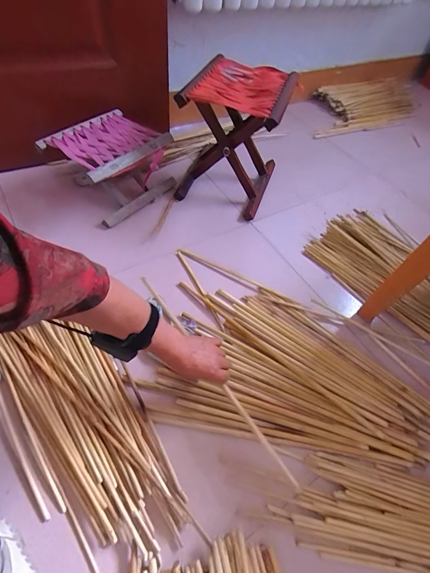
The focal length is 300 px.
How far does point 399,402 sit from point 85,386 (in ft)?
2.02

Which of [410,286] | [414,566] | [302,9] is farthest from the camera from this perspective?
[302,9]

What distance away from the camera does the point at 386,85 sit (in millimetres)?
1279

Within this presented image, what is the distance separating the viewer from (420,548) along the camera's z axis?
468 millimetres

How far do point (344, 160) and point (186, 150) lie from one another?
618 mm

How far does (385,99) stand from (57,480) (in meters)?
1.67

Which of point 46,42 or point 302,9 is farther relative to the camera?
point 302,9

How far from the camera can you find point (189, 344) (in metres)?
0.49

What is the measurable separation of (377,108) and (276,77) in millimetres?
735

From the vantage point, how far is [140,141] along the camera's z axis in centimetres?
79.9

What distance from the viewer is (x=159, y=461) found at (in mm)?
517

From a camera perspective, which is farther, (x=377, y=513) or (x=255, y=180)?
(x=255, y=180)

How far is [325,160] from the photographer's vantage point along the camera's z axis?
3.972ft

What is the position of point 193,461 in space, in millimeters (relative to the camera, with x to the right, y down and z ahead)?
(-38, 308, 531)

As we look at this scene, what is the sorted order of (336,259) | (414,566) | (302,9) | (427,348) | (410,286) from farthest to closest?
1. (302,9)
2. (336,259)
3. (427,348)
4. (410,286)
5. (414,566)

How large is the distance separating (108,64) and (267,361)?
91.9 cm

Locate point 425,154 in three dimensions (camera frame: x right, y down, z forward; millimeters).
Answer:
(773, -485, 1112)

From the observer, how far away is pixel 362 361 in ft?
2.16

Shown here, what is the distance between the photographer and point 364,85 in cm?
126.6

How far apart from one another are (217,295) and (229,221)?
27.9 cm

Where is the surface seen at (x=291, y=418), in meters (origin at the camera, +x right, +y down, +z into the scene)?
(0.145, 0.251, 0.574)

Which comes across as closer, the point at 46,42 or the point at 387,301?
the point at 387,301

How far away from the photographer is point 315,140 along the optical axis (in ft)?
3.93
